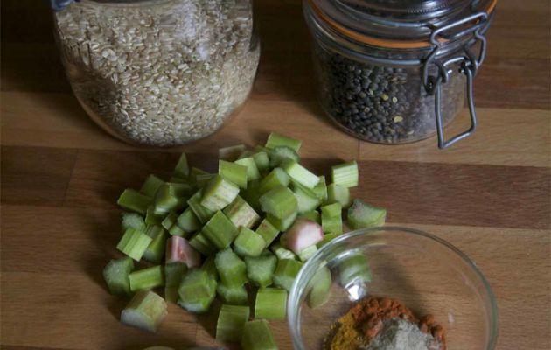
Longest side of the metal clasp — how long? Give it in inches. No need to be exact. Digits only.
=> 3
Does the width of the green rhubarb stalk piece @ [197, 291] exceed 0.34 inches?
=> yep
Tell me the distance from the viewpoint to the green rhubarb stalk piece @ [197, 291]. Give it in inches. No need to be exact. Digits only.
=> 24
